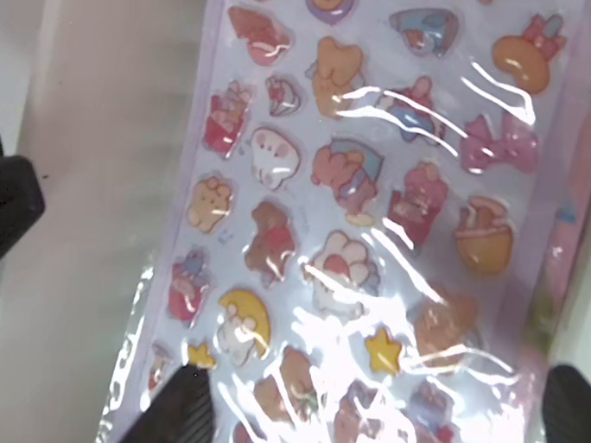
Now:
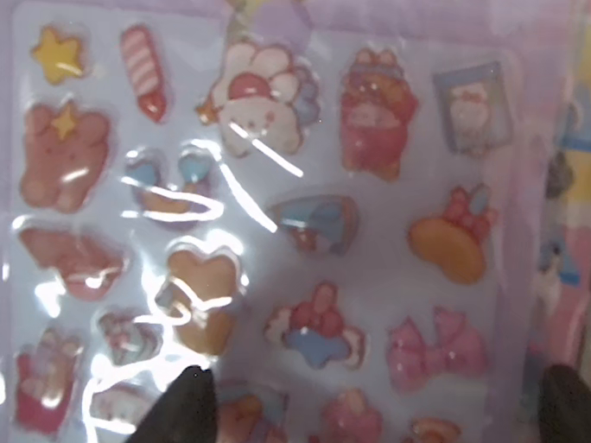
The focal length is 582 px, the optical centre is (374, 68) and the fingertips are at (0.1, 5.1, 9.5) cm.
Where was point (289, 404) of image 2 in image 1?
[384, 164]
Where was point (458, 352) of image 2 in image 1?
[516, 148]
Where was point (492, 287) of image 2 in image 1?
[553, 99]
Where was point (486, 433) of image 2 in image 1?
[528, 218]
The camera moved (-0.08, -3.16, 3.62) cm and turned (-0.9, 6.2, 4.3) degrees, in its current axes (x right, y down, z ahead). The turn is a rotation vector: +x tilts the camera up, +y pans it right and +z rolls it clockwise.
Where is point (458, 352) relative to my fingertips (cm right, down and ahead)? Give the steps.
In image 1: (516, 148)
Lens distortion: small
Without the rotation = (516, 148) rotated by (0.9, -6.2, -4.3) degrees = (456, 129)
Disparity in y = 129 − 352 = -223 px
Pixels from centre = 129 − 68 = 61 px
Depth = (focal length × move down − pixels from centre × move ahead) ÷ disparity = (582 × (-3.16) − 61 × 3.62) ÷ (-223) = (-1839.12 − 220.82) ÷ (-223) = -2059.94 ÷ (-223) = 9.2 cm
Right of the camera ≈ 1.4 cm
Down from the camera ≈ 4.2 cm
From the fingertips = (right, down, depth) − fingertips = (1.4, 4.2, 9.2) − (0.1, 5.1, 9.5) = (1.3, -0.9, -0.3) cm
Between the fingers? yes
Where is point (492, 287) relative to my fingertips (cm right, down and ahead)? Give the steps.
In image 1: (553, 99)
Lens distortion: small
Without the rotation = (553, 99) rotated by (0.9, -6.2, -4.3) degrees = (487, 78)
Disparity in y = 78 − 287 = -209 px
Pixels from centre = 78 − 68 = 10 px
Depth = (focal length × move down − pixels from centre × move ahead) ÷ disparity = (582 × (-3.16) − 10 × 3.62) ÷ (-209) = (-1839.12 − 36.2) ÷ (-209) = -1875.32 ÷ (-209) = 9.0 cm
Right of the camera ≈ 1.8 cm
Down from the camera ≈ 3.2 cm
From the fingertips = (right, down, depth) − fingertips = (1.8, 3.2, 9.0) − (0.1, 5.1, 9.5) = (1.7, -1.9, -0.5) cm
Between the fingers? no
